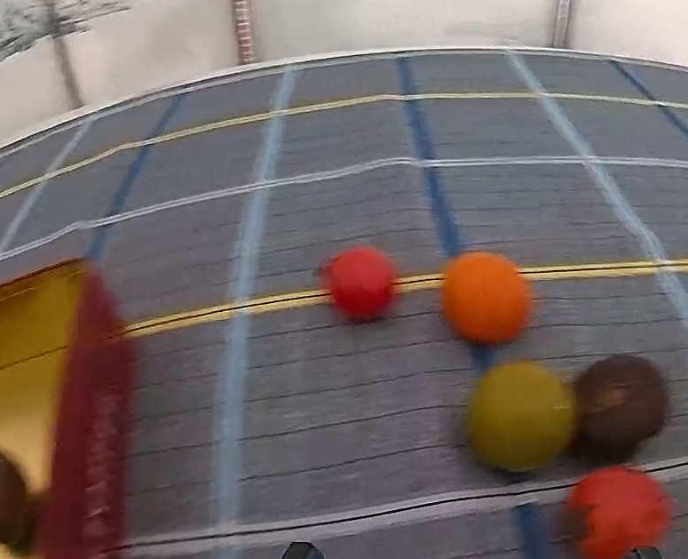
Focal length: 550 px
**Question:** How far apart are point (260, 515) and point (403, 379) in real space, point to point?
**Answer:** About 7.6 cm, straight-line.

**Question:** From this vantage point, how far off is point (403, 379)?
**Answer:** Roughly 20.9 cm.

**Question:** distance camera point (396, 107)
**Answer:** 40.1 cm, roughly.

